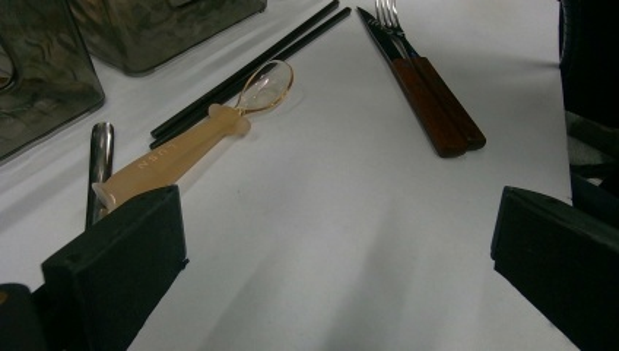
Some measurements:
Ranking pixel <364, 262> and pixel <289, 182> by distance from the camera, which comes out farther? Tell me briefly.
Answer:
Pixel <289, 182> is more distant.
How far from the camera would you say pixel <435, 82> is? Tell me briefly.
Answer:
It's about 9.1 inches away.
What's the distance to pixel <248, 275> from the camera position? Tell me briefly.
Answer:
Roughly 5.2 inches from the viewpoint.
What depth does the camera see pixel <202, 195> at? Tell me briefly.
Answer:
Looks like 6.0 inches.
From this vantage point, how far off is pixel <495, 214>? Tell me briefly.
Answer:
I'd estimate 6.9 inches.
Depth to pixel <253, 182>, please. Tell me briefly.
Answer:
I'd estimate 6.4 inches.
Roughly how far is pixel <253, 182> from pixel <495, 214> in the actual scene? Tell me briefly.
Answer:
Looks like 5.2 inches.
